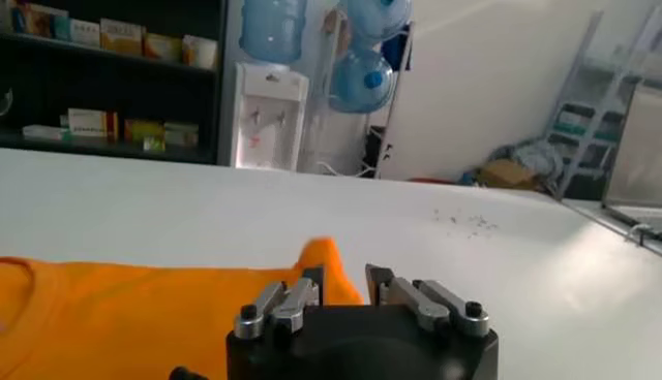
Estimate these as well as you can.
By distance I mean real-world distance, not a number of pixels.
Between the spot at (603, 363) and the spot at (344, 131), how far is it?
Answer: about 1.76 metres
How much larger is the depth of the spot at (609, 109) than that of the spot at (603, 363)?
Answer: about 1.87 metres
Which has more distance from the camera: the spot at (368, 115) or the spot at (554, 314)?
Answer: the spot at (368, 115)
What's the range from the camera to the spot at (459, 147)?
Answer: about 2.23 metres
